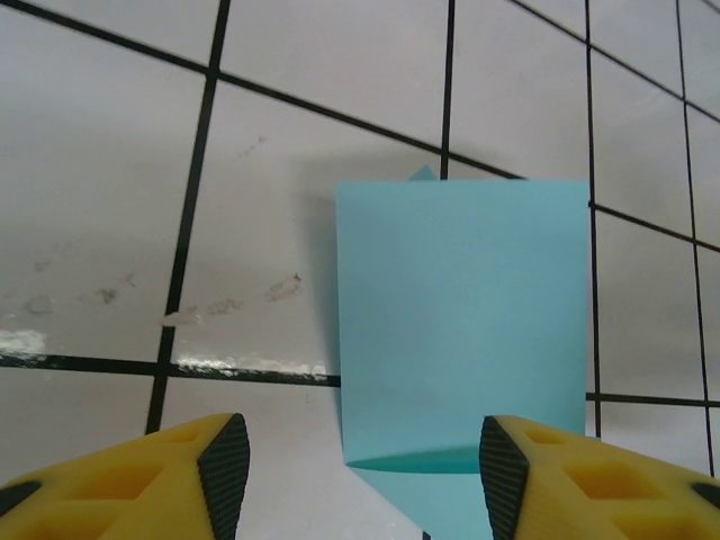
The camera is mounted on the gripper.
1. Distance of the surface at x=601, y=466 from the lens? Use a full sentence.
The surface at x=601, y=466 sits 2.8 in from the camera.
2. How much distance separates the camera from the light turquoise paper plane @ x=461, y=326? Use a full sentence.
Along the camera's viewing axis, the light turquoise paper plane @ x=461, y=326 is 6.2 in out.
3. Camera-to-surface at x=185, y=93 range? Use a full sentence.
Looking through the camera, the surface at x=185, y=93 is about 5.8 in away.
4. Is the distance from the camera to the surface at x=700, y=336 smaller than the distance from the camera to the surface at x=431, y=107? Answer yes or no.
No
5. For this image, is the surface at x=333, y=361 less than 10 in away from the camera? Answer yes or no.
Yes
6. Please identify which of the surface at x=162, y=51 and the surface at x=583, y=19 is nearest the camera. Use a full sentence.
Of the surface at x=162, y=51 and the surface at x=583, y=19, the shallower in depth is the surface at x=162, y=51.
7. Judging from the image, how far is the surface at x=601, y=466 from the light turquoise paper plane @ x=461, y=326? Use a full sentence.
The Euclidean distance from the surface at x=601, y=466 to the light turquoise paper plane @ x=461, y=326 measures 3.5 in.
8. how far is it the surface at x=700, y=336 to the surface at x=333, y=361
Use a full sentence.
Taking depth into account, the surface at x=700, y=336 and the surface at x=333, y=361 are 9.7 in apart.
